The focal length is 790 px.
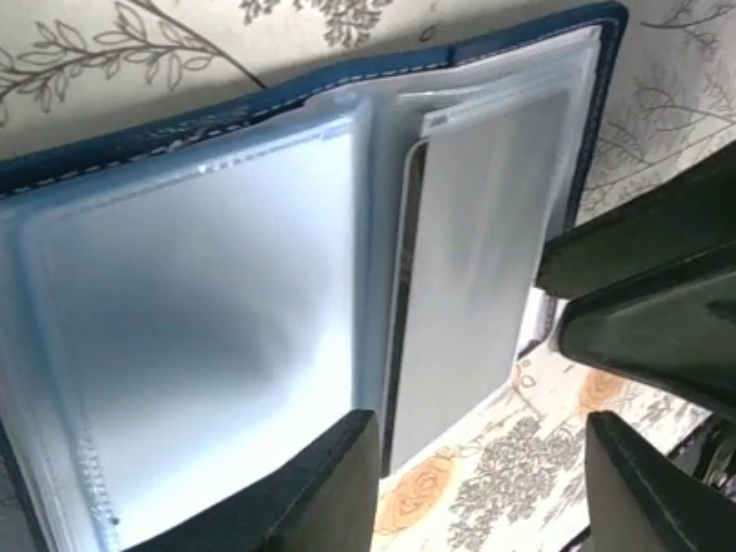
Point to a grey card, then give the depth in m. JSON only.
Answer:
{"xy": [485, 237], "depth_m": 0.181}

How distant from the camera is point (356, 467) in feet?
0.41

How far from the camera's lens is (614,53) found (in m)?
0.20

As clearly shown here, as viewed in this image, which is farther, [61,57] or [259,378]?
[259,378]

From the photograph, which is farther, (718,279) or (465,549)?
(465,549)

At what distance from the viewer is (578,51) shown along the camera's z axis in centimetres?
17.7

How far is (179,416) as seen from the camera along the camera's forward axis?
141 millimetres

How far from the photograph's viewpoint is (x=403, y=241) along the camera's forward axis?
161mm

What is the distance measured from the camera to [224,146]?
12.6cm

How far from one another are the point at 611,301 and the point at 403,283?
47mm

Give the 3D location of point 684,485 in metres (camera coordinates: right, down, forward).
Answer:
(0.041, 0.027, 0.096)

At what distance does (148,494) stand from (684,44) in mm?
184

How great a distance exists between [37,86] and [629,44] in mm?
147

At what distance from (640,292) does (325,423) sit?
75 millimetres

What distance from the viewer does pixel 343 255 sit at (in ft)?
0.50

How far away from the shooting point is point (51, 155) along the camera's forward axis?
0.376ft

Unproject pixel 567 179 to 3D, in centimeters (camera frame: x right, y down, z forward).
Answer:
(5.1, -2.5, 19.8)

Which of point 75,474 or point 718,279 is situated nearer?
point 75,474
